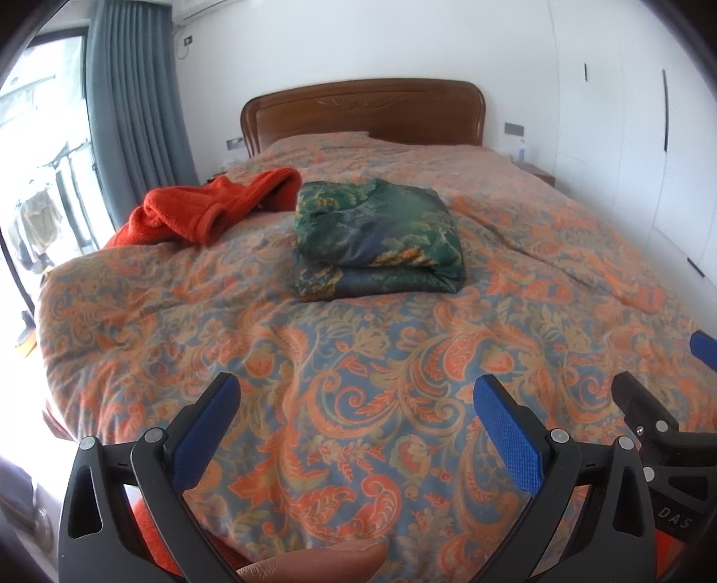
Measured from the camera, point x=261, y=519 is seventeen centimetres away.
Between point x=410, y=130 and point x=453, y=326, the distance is one hundred eighty-three centimetres.
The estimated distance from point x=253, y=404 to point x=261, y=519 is twelve centimetres.
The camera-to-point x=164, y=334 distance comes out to thirty-one centimetres.
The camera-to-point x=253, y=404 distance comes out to twenty-five centimetres.
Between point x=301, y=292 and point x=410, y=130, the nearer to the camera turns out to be point x=301, y=292.
